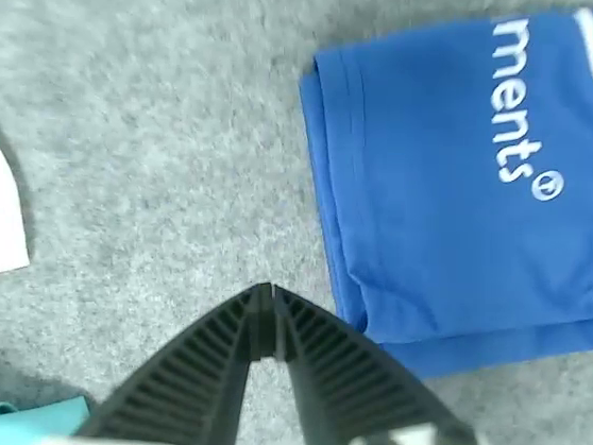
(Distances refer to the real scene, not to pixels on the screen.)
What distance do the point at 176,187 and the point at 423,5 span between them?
0.452 feet

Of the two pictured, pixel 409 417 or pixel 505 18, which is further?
pixel 505 18

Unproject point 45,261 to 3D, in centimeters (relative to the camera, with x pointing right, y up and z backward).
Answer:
(-12.2, -1.9, -23.5)

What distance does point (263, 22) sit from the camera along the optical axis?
0.211 metres

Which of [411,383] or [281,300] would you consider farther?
[281,300]

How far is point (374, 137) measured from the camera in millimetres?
209

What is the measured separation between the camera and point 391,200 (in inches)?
8.52

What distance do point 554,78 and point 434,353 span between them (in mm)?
135

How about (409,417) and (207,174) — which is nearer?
(409,417)

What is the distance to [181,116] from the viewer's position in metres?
0.221

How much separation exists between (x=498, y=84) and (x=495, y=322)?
10.9cm

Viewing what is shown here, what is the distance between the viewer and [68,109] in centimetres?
22.0

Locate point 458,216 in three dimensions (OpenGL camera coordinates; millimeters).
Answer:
(74, 3, -218)

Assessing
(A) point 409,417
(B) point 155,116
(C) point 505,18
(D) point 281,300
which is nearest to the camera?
(A) point 409,417

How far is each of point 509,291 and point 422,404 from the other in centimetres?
15.8

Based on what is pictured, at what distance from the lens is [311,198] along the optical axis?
226 millimetres

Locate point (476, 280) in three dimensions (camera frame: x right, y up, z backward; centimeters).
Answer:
(8.4, -2.7, -22.3)

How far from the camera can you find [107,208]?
0.229 m

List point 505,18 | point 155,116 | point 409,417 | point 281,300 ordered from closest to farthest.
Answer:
point 409,417, point 281,300, point 505,18, point 155,116

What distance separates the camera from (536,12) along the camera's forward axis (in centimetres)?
20.7

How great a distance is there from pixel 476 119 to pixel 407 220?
5.3 cm

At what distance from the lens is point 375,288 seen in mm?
219

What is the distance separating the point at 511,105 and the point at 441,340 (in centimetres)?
11.2
